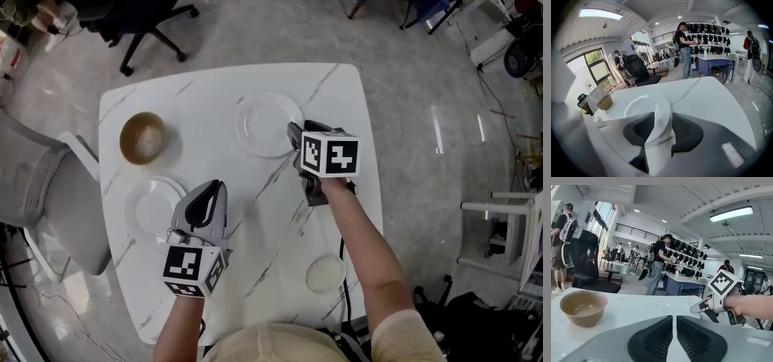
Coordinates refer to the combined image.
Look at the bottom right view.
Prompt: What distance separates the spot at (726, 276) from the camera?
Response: 0.17 meters

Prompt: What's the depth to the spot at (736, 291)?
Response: 0.16 meters

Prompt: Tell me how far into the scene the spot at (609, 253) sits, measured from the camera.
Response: 2.52 meters

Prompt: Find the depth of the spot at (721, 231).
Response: 2.53 meters

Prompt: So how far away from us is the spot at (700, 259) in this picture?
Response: 3.09 meters

